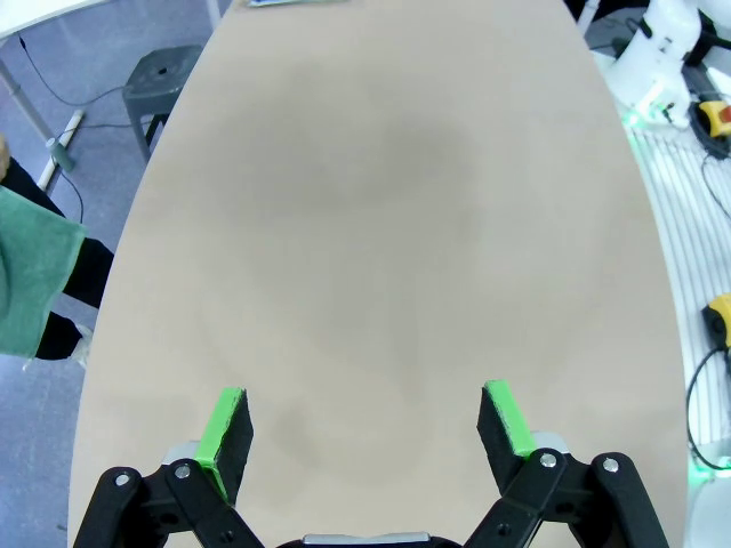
Checking the spot at pixel (270, 58) against the spot at pixel (684, 224), the farther from the camera turns out to be the spot at pixel (684, 224).
The camera sees the spot at pixel (573, 117) at a depth of 18 inches.
From the viewpoint of this photo, the spot at pixel (114, 171) is 58 inches away.
A string stretched from the spot at pixel (573, 117) to the spot at pixel (684, 224) would measure 13 inches.
The depth of the spot at pixel (388, 24) is 21 inches.
The camera depth at the spot at pixel (404, 225) is 15 inches.
The 3D distance between the spot at pixel (270, 58) and the spot at pixel (114, 171) comes to 54 inches.
